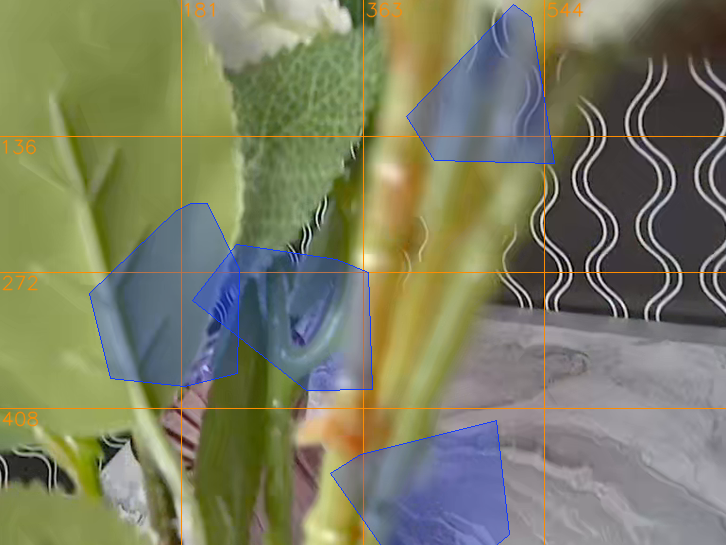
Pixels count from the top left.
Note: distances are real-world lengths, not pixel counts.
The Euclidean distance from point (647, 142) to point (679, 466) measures 21.6 cm.
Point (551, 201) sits 57.8 cm from the camera.
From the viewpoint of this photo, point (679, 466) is 44.4 cm away.
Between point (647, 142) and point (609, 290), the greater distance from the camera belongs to point (609, 290).
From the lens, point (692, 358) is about 51.2 cm away.
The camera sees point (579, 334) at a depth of 57.2 cm.
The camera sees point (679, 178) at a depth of 50.9 cm.
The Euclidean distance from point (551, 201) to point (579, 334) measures 10.8 cm.
